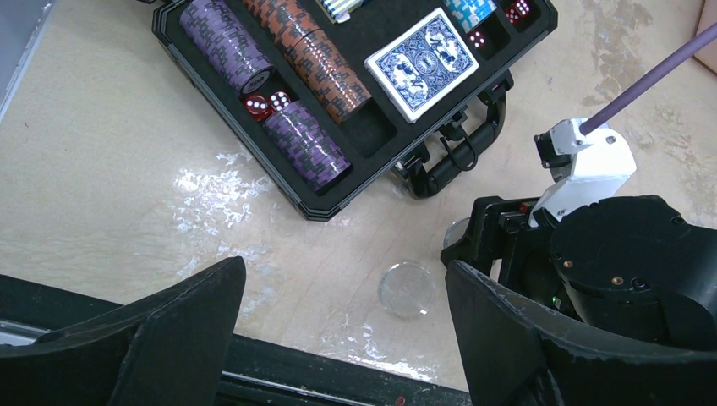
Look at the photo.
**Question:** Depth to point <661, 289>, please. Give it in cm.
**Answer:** Its depth is about 15 cm.

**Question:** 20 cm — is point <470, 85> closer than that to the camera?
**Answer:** no

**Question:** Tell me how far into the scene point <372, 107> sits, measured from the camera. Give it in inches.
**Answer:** 13 in or so.

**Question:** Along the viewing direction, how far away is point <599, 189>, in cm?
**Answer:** I'd say 25 cm.

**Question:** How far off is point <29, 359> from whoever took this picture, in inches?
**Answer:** The depth is 2 in.

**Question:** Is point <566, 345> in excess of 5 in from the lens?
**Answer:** no

